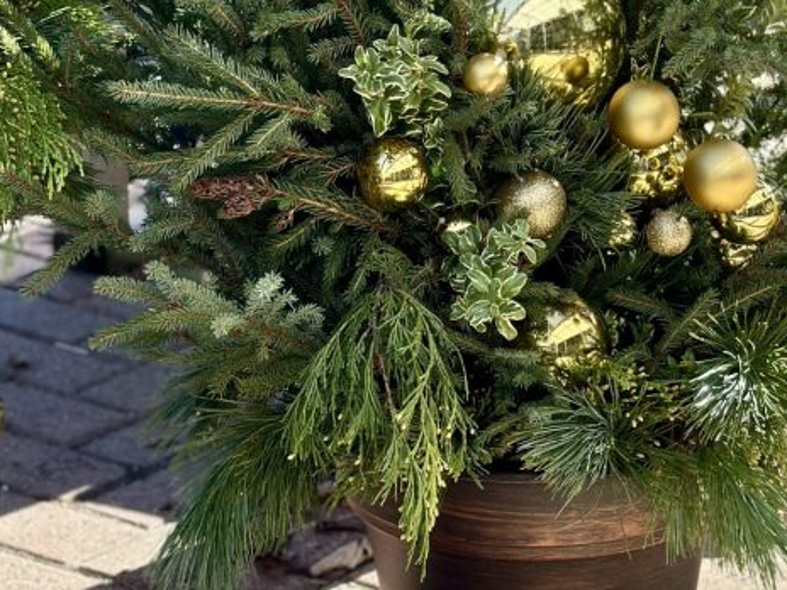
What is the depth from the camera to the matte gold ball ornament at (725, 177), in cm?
213.7
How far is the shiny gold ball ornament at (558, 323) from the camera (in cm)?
211.7
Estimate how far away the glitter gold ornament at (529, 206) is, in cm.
208.6
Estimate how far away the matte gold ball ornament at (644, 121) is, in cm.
213.3
